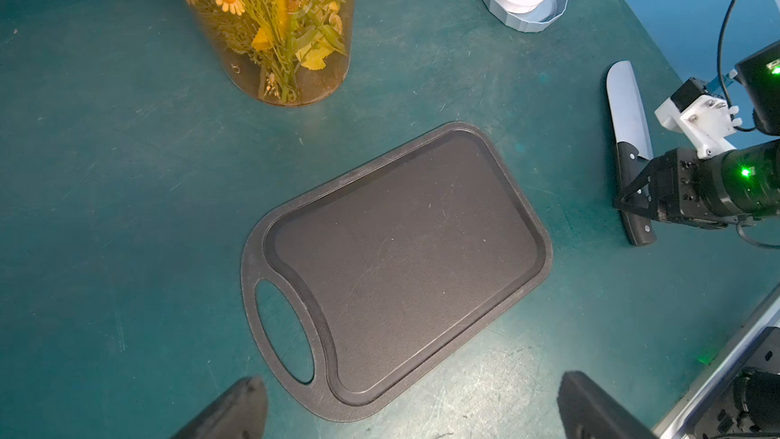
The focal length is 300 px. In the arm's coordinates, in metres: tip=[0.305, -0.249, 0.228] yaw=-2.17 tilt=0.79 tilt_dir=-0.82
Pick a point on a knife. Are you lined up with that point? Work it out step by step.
Knife: at (634, 154)
Spot straight below the gripper: (367, 322)
Error right in the picture ≈ 0.339 m
Error up in the picture ≈ 0.188 m
Picture right, in the arm's axes = (cos(yaw), sin(yaw)) = (cos(-2.17), sin(-2.17)) = (-0.564, -0.826)
Picture up, in the arm's axes = (-sin(yaw), cos(yaw)) = (0.826, -0.564)
Move = error right × picture right + error up × picture up = 0.339 × (-0.564, -0.826) + 0.188 × (0.826, -0.564) = (-0.036, -0.386) m
Goal = tip + move = (0.305, -0.249) + (-0.036, -0.386) = (0.269, -0.635) m
Length of the move = √((-0.036)² + (-0.386)²) = 0.388 m
Lined up (within 0.02 m)? 0.388 ≥ 0.02, so no
